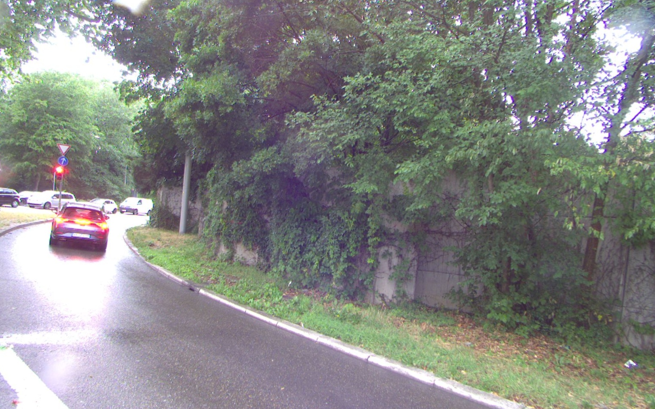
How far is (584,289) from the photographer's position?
25.0 feet

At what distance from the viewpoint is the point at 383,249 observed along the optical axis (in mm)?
9513

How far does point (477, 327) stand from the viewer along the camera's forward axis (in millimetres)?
8038

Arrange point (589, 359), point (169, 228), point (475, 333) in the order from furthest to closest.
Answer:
point (169, 228) → point (475, 333) → point (589, 359)

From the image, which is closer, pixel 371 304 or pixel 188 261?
pixel 371 304

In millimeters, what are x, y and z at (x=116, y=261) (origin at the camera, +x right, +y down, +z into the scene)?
(-6498, 1670, 12535)

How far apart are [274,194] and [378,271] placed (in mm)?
2892

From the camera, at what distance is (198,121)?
32.2 ft

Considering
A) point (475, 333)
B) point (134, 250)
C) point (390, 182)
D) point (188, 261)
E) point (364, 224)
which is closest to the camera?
point (475, 333)

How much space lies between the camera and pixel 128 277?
9943mm

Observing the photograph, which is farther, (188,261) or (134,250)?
(134,250)

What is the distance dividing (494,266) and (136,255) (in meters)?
12.2

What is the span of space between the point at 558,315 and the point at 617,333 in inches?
36.9

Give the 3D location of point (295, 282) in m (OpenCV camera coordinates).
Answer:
(-0.76, 1.77, 9.89)

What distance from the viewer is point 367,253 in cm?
951

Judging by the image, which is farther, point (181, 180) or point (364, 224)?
point (181, 180)

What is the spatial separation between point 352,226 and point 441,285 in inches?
123

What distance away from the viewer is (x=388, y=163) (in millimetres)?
8088

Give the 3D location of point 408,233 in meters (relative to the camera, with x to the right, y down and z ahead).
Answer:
(1.78, 0.63, 9.48)

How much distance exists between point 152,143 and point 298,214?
14609 millimetres

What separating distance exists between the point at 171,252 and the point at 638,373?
1337 cm

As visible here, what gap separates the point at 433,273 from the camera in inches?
406

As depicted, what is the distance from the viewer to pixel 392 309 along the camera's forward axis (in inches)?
357
